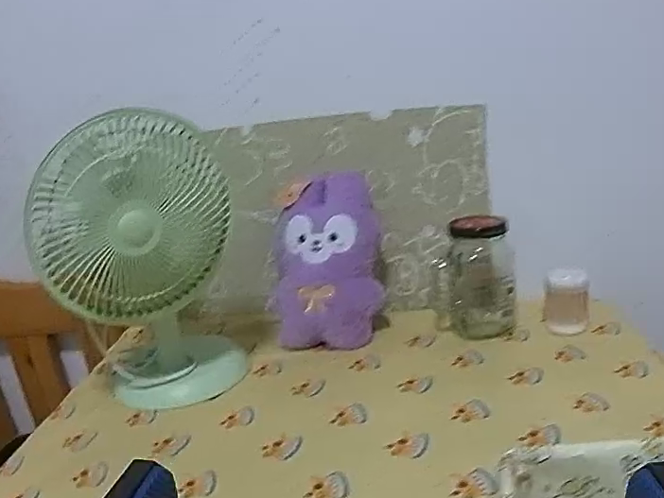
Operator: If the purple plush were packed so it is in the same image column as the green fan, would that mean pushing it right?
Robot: no
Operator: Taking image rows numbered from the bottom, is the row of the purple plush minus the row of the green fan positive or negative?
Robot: negative
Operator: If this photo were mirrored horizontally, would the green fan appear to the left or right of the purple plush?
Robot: right
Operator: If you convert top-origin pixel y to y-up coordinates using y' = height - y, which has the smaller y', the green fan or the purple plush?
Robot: the purple plush
